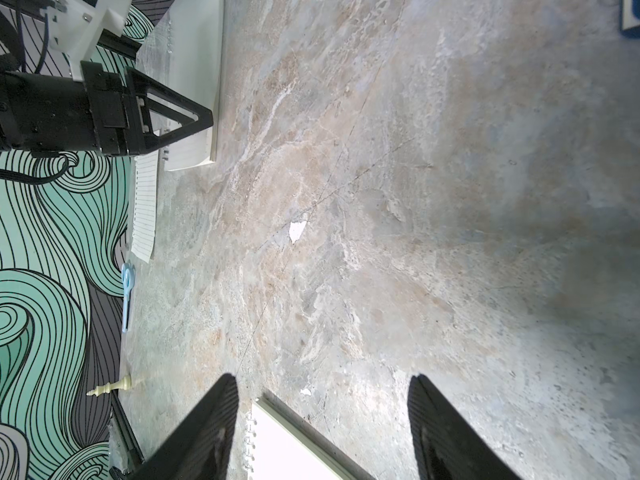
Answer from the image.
the depth at the spot at pixel <202, 144>?

12.9 inches, roughly.

Does the spot at pixel <191, 24> appear closer to the camera than the small paper scrap at <297, 231> in this picture? Write 1 for yes and 0 for no.

0

What's the z-distance of the spot at pixel <558, 77> from the camera?

4.3 inches or so.

Which of these is closer to the viewer: the spot at pixel <186, 275> or the spot at pixel <394, 373>?

The spot at pixel <394, 373> is in front.

